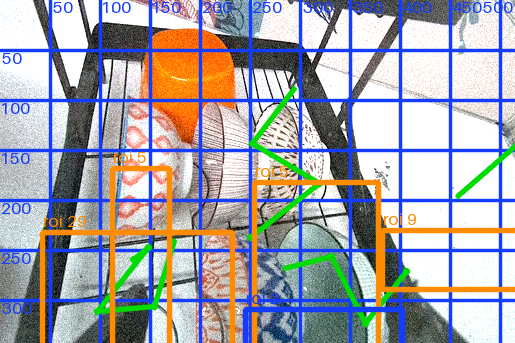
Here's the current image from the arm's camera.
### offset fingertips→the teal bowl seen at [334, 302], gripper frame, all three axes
5.1 cm to the right / 12.5 cm down / 8.4 cm forward.

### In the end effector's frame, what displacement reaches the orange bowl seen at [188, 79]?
7.9 cm to the left / 0.0 cm up / 21.9 cm forward.

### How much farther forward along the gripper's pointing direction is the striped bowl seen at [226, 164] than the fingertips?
About 13.2 cm.

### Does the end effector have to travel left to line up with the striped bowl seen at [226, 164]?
Yes.

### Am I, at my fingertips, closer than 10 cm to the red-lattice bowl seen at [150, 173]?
No.

